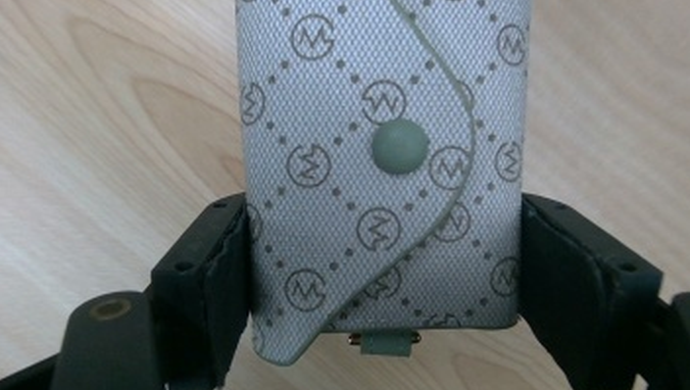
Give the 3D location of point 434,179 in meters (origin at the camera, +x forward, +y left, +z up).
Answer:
(0.081, -0.017, 0.003)

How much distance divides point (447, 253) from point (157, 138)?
108 millimetres

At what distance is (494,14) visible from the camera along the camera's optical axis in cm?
7.8

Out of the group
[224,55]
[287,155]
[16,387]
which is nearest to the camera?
[16,387]

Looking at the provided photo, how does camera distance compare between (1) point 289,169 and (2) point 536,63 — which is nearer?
(1) point 289,169

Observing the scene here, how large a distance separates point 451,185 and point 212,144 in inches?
3.68

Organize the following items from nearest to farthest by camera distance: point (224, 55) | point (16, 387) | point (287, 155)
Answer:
point (16, 387) < point (287, 155) < point (224, 55)

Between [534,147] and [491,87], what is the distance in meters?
0.078

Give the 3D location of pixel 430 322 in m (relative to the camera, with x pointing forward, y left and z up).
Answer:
(0.087, -0.017, -0.026)

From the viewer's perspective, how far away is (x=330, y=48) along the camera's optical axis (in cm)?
7.8

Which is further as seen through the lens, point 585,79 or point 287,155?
point 585,79

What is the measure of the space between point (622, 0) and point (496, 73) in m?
0.101

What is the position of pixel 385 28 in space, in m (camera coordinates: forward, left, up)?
(0.077, -0.007, 0.030)

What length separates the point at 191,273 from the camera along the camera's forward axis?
66 mm

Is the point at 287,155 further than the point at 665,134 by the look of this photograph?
No

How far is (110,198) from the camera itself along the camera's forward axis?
0.147 meters

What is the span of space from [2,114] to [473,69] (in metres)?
0.154

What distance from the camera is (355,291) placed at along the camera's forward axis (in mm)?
84

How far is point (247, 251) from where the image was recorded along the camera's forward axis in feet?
0.291

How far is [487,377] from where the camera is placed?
153 mm

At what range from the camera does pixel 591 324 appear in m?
0.069

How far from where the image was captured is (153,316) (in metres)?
0.066

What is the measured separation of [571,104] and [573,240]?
0.090m
